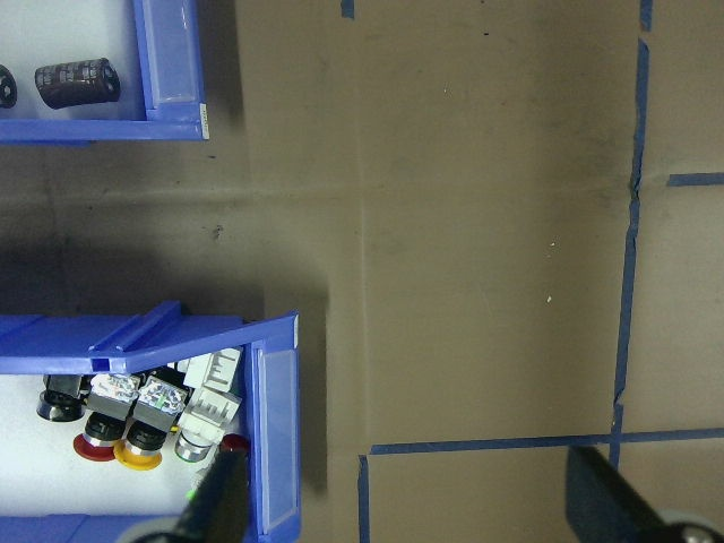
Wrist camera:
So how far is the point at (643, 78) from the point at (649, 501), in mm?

395 millimetres.

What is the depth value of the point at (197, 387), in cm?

40 centimetres.

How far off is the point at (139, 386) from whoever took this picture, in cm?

40 centimetres.

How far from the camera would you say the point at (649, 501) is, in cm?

51 centimetres.

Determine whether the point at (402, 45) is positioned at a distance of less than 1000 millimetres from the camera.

Yes.

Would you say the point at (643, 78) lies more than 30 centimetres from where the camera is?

Yes.

